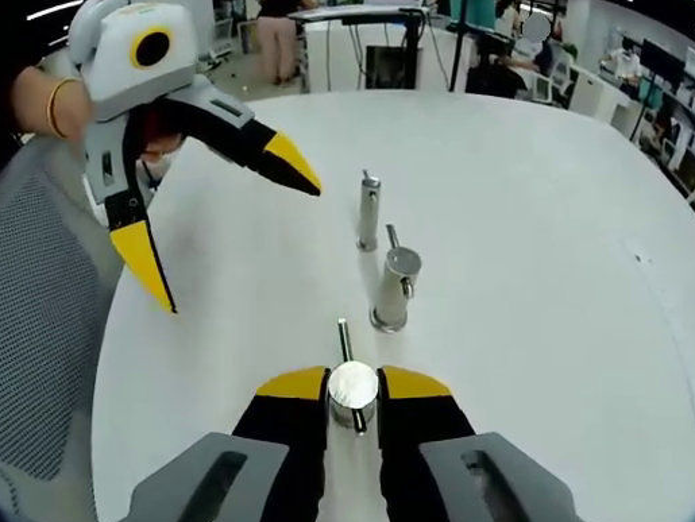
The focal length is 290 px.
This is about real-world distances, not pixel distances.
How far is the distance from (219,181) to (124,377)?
0.768 ft

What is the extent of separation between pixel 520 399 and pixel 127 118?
1.024 feet

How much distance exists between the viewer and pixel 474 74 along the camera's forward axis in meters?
1.779

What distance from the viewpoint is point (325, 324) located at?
0.194 meters

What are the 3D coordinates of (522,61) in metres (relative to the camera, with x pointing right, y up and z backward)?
(1.463, 1.592, -1.573)

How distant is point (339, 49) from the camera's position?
1.649 m

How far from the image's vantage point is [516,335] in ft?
0.603

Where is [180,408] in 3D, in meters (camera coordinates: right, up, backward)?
(-0.110, -0.101, -0.149)

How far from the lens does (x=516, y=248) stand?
0.773ft

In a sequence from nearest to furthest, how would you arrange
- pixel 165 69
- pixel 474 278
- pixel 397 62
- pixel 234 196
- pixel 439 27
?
pixel 165 69
pixel 474 278
pixel 234 196
pixel 439 27
pixel 397 62

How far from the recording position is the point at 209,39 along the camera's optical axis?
248.2cm

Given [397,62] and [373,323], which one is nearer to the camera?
[373,323]

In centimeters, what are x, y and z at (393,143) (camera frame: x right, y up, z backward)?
(6.1, 15.2, -34.7)

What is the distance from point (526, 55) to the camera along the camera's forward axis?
5.102 feet

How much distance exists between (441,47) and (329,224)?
1984mm

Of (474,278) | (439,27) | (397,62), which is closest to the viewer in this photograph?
(474,278)

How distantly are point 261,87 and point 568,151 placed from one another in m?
3.059

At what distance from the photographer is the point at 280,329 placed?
0.625 feet

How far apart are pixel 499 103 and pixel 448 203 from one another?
425mm

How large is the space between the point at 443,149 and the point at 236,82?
11.324 feet

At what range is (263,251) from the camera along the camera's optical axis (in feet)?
0.768

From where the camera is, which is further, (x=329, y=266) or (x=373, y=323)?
(x=329, y=266)

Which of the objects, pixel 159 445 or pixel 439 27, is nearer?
pixel 159 445
